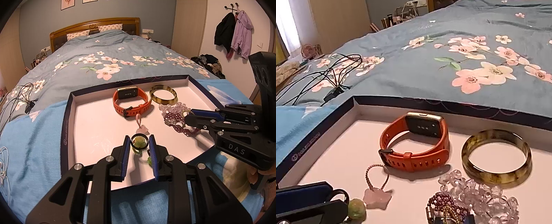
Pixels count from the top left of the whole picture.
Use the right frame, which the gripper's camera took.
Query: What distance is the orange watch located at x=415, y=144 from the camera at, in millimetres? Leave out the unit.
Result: 221
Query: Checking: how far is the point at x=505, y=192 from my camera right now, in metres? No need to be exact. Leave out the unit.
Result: 0.15
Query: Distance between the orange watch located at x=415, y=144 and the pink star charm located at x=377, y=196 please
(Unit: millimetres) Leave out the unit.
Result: 72
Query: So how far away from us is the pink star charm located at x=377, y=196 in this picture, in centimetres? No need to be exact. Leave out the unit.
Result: 17
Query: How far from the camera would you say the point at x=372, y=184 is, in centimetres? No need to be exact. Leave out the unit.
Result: 19
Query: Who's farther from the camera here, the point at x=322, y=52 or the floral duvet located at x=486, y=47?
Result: point at x=322, y=52
